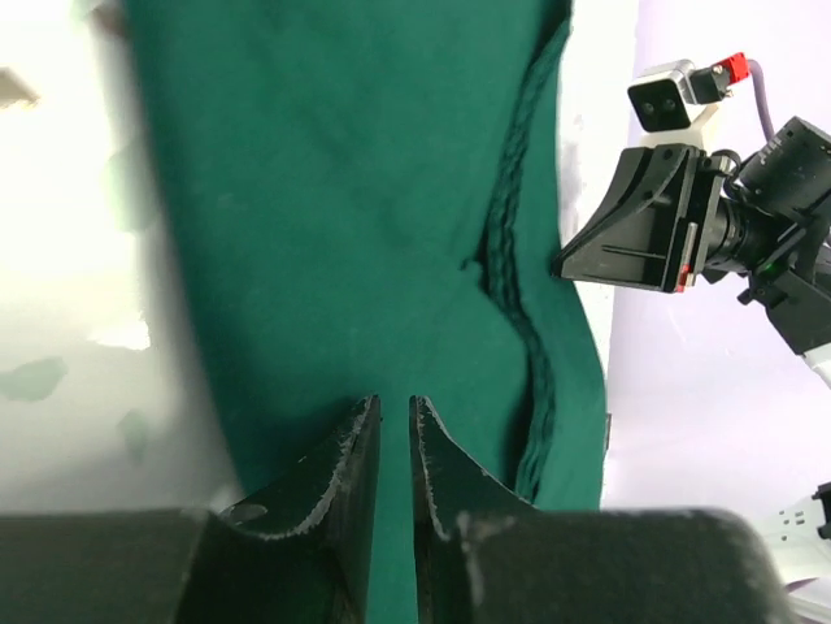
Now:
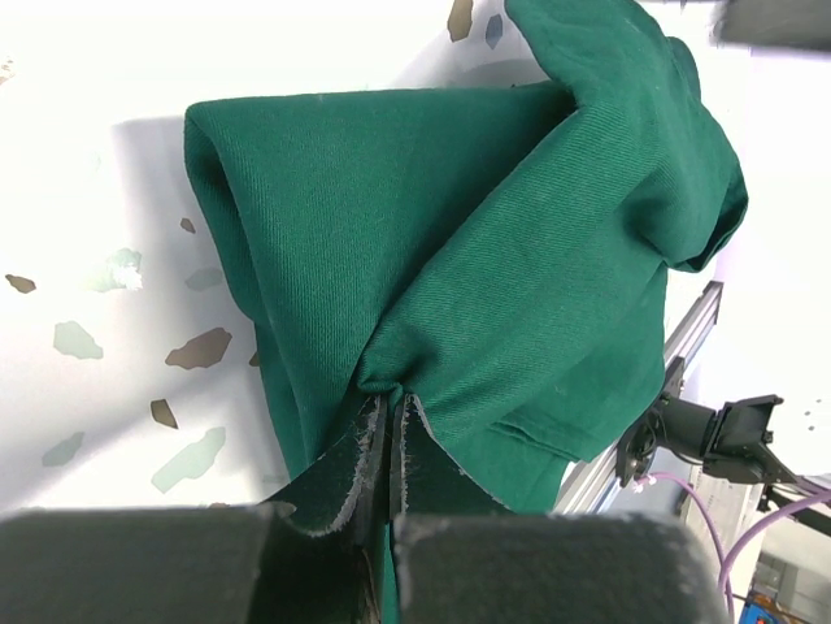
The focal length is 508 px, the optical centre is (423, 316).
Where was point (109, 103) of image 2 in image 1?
out of view
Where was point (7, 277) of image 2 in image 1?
out of view
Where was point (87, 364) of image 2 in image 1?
out of view
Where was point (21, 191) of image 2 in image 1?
out of view
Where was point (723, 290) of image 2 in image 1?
[612, 419]
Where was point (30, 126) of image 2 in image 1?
out of view
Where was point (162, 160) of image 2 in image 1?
out of view
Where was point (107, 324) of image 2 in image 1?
out of view
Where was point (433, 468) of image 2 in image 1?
on the gripper
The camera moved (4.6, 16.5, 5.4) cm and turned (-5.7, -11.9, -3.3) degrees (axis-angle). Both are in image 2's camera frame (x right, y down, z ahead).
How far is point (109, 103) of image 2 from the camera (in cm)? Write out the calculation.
Same point in image 1: out of view, so can't triangulate
Depth ≈ 12.3 cm
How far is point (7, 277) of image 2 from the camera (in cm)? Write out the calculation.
Same point in image 1: out of view, so can't triangulate
Depth ≈ 11.6 cm
